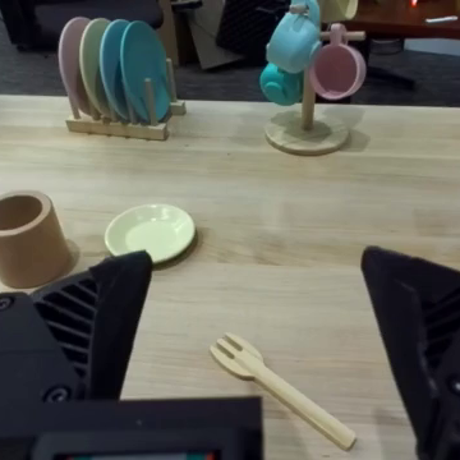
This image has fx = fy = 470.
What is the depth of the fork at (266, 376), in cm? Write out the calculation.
True size ≈ 11.2 cm
Endpoints: (216, 342), (357, 438)
Size in pixels = √((357 − 216)² + (438 − 342)²) = 171 px
Distance from the camera = focal length × true size ÷ size in pixels = 470 × 11.2 ÷ 171 = 30.8 cm
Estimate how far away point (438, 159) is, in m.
0.533
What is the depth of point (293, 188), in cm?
48.7
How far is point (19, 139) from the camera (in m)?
0.563
